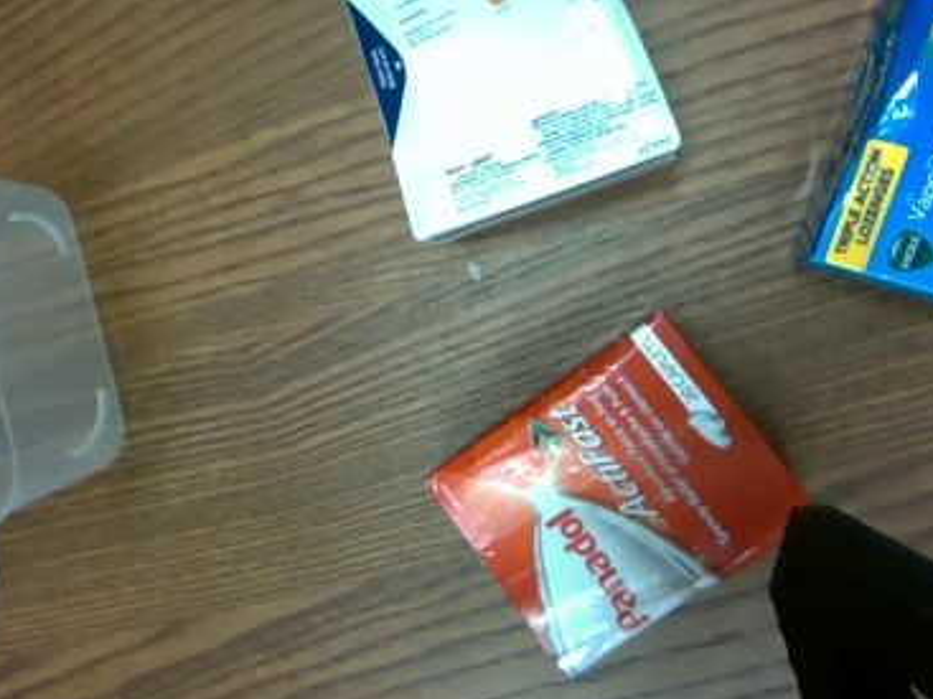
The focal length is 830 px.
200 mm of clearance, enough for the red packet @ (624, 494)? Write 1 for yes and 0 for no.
1
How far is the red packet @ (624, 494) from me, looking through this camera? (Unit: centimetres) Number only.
23.4
